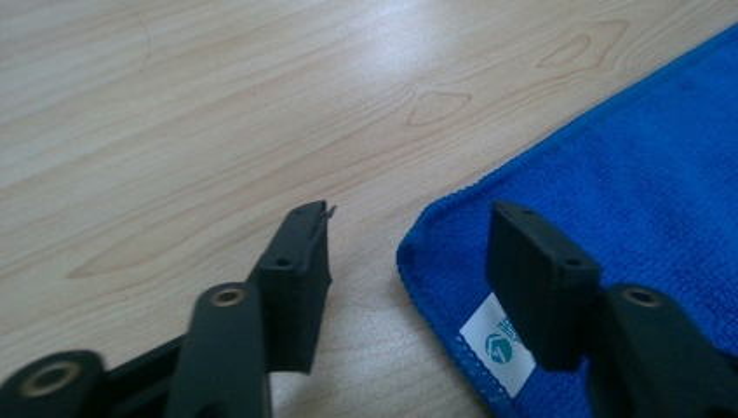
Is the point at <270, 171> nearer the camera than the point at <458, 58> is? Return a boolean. True
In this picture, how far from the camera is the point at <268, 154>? 14.2 cm.
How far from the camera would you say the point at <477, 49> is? 17.3 cm.
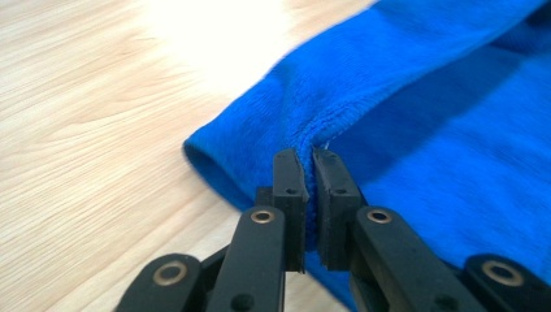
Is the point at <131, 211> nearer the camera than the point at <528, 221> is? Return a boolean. False
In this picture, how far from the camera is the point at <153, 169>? 16.3 cm.
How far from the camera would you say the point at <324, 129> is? 13.2 cm.
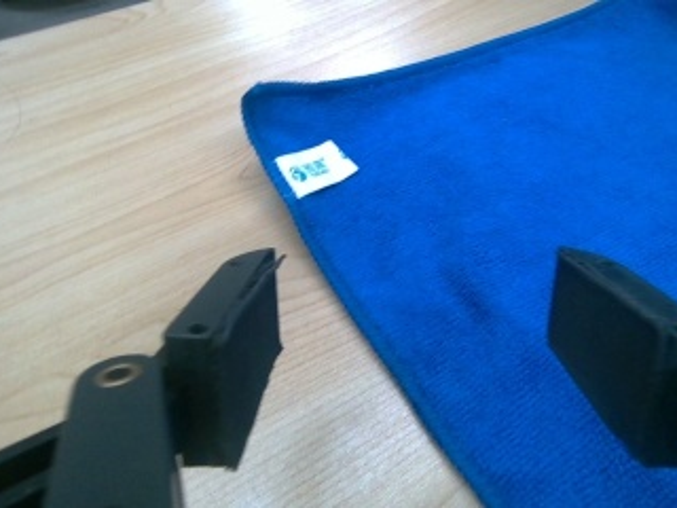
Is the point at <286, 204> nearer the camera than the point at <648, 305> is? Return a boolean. False
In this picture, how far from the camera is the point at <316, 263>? 18.1 cm.
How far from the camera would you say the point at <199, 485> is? 13.7 cm.
